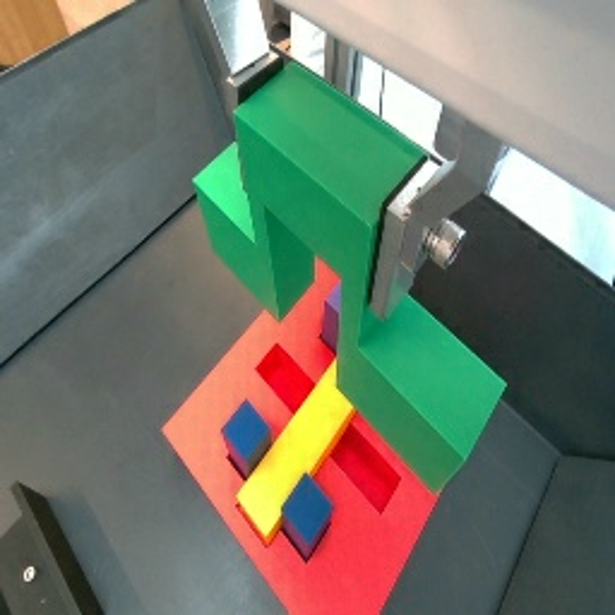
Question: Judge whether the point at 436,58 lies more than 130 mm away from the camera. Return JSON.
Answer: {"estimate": false}

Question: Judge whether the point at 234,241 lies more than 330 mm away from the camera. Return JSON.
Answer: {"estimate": false}

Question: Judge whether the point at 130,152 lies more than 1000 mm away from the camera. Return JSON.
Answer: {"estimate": false}

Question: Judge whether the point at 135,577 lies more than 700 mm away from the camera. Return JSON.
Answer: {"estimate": false}

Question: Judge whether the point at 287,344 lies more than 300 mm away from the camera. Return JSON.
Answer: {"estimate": true}

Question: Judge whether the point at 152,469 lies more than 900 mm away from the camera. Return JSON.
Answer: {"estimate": false}

